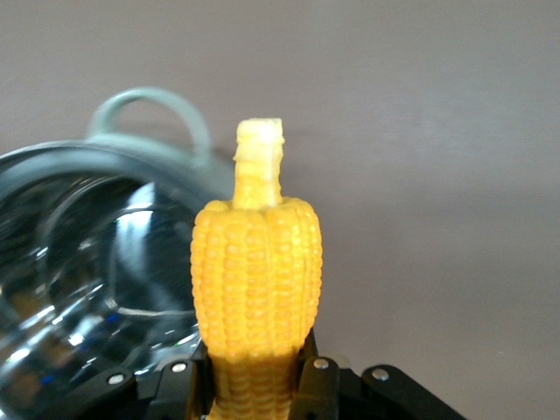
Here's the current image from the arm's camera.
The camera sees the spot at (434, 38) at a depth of 30.4cm.
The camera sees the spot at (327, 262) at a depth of 34.4cm.
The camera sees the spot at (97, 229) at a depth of 30.0cm.
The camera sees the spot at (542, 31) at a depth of 30.0cm.
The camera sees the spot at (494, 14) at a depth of 29.9cm.
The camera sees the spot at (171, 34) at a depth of 30.9cm.
